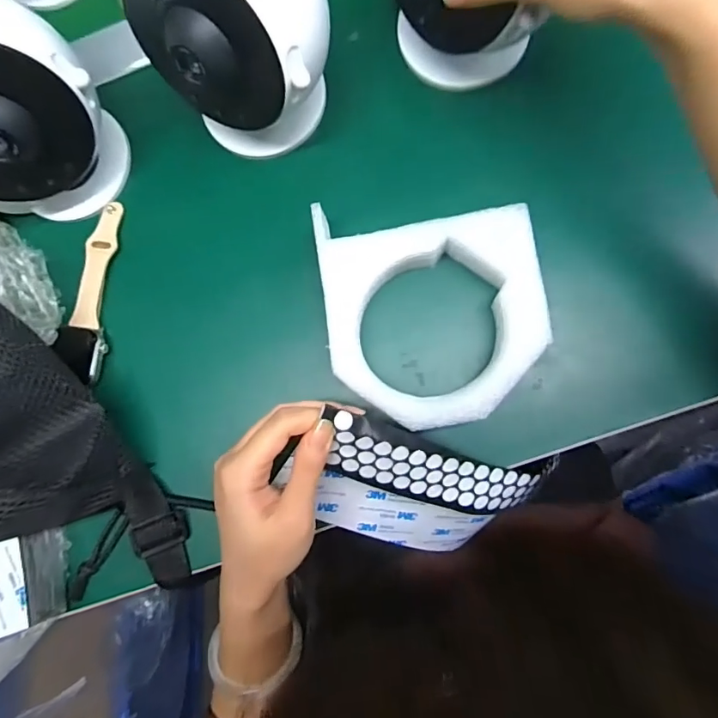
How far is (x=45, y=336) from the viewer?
298 millimetres

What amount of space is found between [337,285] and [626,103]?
215mm

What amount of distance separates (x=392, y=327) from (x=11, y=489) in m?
0.23

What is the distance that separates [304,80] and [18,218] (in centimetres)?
23.5

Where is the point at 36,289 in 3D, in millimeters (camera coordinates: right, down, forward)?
(-198, -42, 298)

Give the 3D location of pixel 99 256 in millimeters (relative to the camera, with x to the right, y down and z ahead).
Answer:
(-179, -71, 335)

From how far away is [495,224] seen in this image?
276mm

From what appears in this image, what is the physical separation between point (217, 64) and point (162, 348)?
17.4 centimetres

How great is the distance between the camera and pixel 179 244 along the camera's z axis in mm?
336

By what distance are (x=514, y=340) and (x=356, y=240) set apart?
10.7cm

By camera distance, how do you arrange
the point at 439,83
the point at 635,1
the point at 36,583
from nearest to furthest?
the point at 635,1, the point at 36,583, the point at 439,83

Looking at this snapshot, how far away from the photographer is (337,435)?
260 millimetres

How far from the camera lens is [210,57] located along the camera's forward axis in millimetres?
254

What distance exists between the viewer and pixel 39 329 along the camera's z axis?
29.7 cm

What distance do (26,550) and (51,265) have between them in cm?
20.1

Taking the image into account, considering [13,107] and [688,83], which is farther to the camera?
[13,107]

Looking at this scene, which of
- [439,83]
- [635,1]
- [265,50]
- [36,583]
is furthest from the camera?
[439,83]

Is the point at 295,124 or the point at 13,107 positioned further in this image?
the point at 295,124

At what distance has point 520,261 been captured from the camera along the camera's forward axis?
275 millimetres

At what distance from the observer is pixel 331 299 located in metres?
0.28

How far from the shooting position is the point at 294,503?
0.799ft

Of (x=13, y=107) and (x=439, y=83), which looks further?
(x=439, y=83)

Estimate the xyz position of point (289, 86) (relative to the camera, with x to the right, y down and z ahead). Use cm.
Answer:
(-3.7, -14.5, 25.8)
